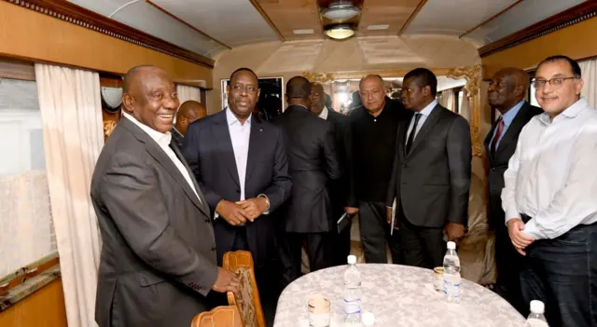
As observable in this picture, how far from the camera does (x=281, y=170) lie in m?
2.75

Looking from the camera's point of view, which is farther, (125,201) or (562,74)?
(562,74)

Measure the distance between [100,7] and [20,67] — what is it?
29.7 inches

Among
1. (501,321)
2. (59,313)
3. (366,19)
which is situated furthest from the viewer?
(366,19)

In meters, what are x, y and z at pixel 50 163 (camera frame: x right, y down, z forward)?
(-1.48, 0.00, 2.44)

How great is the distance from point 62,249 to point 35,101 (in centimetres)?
91

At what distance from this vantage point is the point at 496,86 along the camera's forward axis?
11.5ft

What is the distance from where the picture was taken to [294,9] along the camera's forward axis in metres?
3.69

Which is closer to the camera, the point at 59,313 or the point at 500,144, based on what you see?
the point at 59,313

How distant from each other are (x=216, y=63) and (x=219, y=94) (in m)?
0.42

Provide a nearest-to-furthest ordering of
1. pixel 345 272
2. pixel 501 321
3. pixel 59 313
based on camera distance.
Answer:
1. pixel 501 321
2. pixel 345 272
3. pixel 59 313

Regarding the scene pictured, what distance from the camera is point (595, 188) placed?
6.53 ft

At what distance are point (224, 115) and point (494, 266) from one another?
9.10ft

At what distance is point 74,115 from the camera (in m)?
2.62

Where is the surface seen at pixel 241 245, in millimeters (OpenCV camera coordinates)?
(-374, 535, 2664)

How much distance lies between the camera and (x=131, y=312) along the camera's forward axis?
1.67m

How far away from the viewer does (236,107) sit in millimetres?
2639

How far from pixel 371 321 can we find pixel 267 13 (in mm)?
3158

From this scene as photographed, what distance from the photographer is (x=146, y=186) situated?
1.56 m

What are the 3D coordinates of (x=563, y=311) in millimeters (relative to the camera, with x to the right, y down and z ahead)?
(1360, 760, 2096)

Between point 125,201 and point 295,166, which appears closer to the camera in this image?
point 125,201

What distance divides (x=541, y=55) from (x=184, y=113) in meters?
3.34

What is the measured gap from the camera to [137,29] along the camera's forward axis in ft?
11.0
